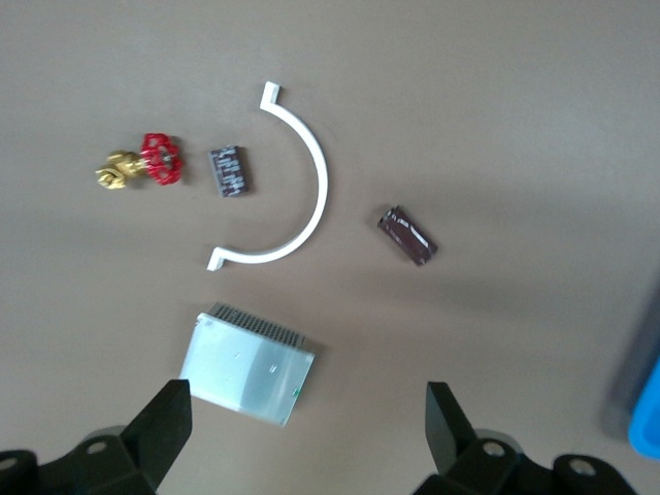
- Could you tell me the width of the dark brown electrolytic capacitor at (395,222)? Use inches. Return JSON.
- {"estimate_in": 1}
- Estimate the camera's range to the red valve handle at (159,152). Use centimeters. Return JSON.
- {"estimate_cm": 38}
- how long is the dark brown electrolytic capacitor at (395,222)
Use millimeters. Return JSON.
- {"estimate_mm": 67}
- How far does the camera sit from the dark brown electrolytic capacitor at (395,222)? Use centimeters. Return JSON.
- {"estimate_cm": 41}
